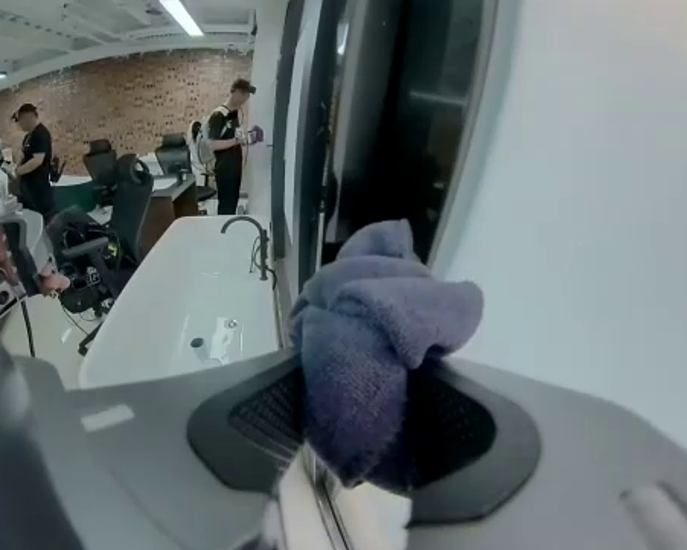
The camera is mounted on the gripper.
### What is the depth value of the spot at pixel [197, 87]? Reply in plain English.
Close to 2382 mm.

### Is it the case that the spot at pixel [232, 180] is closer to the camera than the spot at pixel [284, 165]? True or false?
false

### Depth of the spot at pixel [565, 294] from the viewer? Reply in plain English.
Depth: 64 mm.

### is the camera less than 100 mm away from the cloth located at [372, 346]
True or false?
true

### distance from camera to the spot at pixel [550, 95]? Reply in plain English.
It's 50 mm away.

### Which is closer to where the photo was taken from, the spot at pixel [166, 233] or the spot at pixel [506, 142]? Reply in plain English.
Pretty sure it's the spot at pixel [506, 142].

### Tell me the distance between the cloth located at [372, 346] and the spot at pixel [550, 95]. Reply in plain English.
Around 118 mm.

